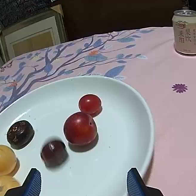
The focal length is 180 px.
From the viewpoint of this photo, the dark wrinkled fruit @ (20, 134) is 24.0 centimeters away.
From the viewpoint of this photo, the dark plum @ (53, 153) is 19.2 centimeters away.
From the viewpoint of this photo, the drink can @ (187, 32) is 32.7 centimeters away.
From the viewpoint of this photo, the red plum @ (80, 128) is 20.1 centimeters away.
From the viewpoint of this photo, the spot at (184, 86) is 27.7 centimeters away.
